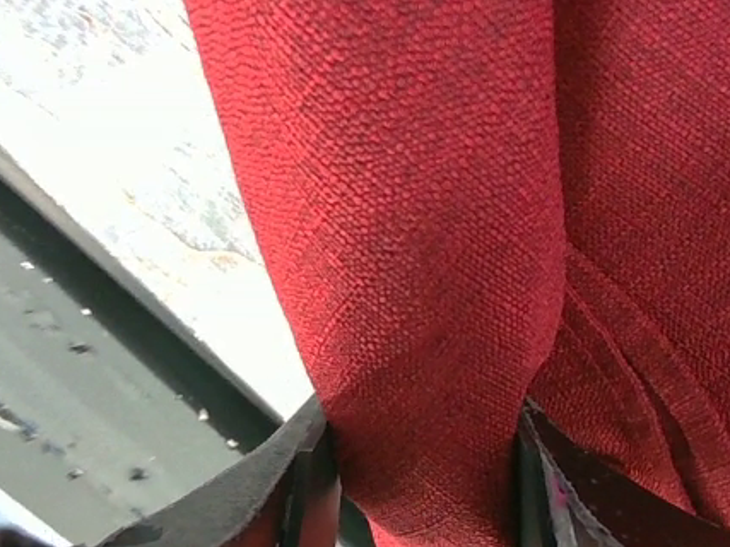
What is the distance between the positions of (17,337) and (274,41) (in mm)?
152

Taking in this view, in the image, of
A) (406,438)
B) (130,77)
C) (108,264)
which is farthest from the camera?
(108,264)

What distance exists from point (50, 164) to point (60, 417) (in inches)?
3.62

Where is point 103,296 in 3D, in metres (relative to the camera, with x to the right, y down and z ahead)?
(-0.069, 0.006, 0.185)

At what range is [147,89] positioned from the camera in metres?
0.142

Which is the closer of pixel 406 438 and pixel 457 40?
pixel 457 40

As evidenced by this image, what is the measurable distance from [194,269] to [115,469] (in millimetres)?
97

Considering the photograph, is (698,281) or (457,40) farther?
(698,281)

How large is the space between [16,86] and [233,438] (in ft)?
0.345

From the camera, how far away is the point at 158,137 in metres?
0.148

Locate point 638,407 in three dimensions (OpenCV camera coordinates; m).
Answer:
(0.054, 0.026, 0.126)

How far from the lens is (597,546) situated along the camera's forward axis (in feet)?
0.216

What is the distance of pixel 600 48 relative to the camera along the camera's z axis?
0.102 metres

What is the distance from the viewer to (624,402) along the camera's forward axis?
0.416 ft

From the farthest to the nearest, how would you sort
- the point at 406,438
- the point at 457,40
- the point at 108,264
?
the point at 108,264
the point at 406,438
the point at 457,40

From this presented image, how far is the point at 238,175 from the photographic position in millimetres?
110

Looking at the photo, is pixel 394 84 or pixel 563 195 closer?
pixel 394 84

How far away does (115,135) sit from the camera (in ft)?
0.499

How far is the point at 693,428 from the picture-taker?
0.124 meters

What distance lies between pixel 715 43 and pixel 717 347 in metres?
0.055

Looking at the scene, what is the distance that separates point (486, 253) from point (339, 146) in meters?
0.027

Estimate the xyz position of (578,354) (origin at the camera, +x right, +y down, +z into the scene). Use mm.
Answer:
(42, 16, 127)

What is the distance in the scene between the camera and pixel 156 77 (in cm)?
14.0
